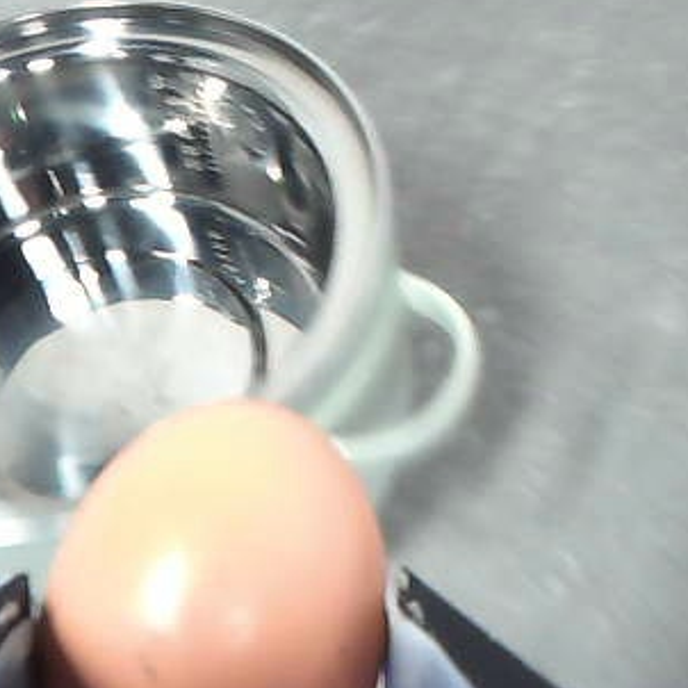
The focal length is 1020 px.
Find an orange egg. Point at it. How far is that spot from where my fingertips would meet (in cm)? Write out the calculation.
Where the fingertips would meet: at (210, 600), depth ≈ 13.4 cm
Orange egg: at (210, 650), depth ≈ 10.5 cm
Ahead = object depth - fingertip depth = 10.5 - 13.4 = -2.9 cm
Right of the fingertips ≈ 0.0 cm
Down from the fingertips ≈ 0.0 cm
Distance = √(ahead² + right² + down²) = √((-2.9)² + 0.0² + 0.0²) = 2.9 cm
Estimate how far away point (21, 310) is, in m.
0.471
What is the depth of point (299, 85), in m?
0.374
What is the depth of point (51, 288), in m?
0.474
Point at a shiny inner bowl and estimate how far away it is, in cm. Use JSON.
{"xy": [80, 244], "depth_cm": 46.8}
